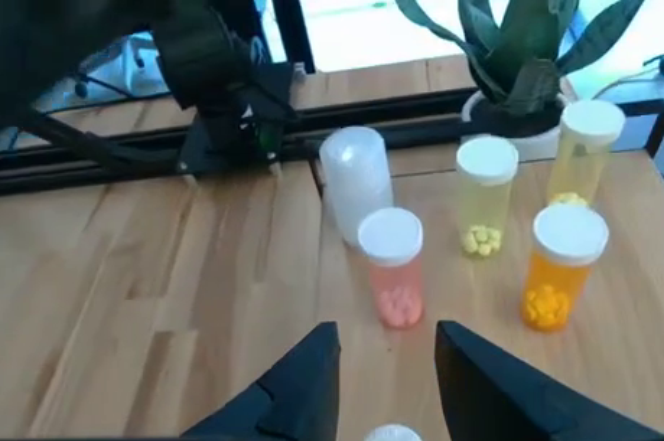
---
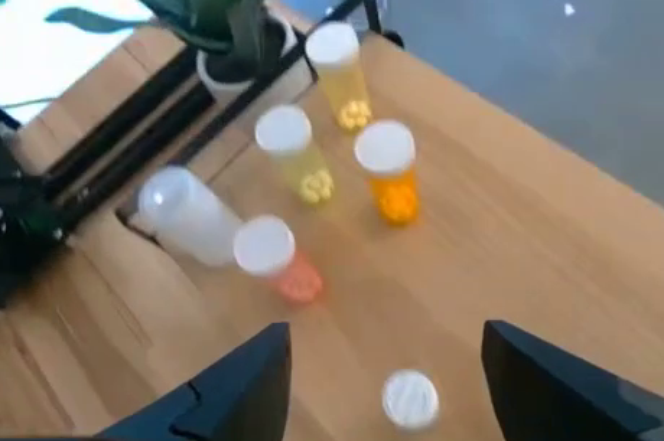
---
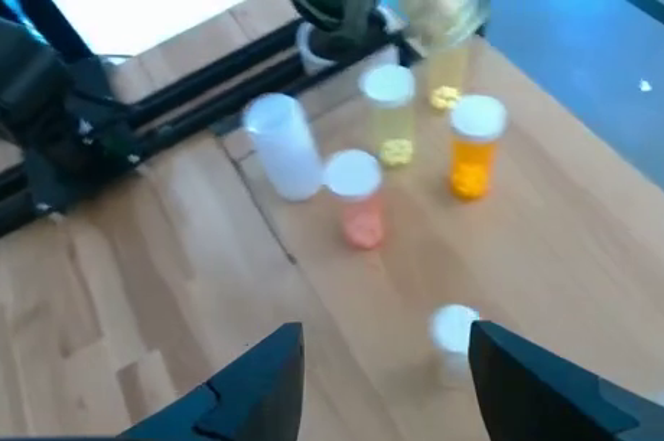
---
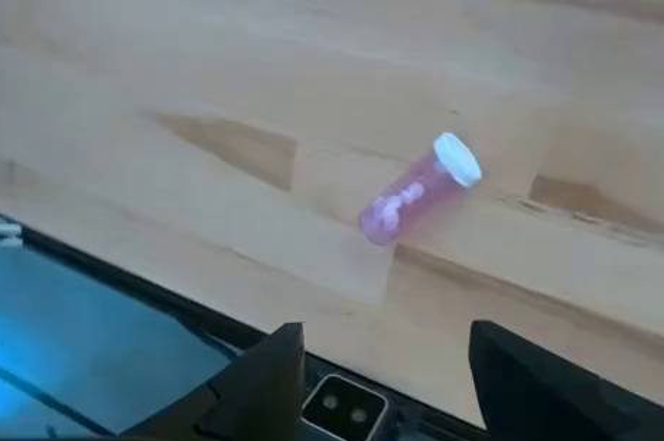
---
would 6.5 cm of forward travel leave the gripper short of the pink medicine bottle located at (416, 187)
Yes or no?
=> Yes.
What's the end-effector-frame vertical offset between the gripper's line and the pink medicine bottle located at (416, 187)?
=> Estimate: 0.6 cm up.
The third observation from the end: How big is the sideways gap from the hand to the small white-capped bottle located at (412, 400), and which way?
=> My estimate is 1.1 cm to the right.
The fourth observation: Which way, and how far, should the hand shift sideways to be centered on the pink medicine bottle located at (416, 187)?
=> Probably 2.4 cm to the right.
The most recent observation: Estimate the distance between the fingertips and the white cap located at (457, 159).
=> The gap is 12.8 cm.
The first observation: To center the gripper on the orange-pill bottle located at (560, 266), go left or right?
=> Should be right.
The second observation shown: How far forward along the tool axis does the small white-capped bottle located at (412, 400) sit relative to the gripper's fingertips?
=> The small white-capped bottle located at (412, 400) is 3.8 cm ahead.
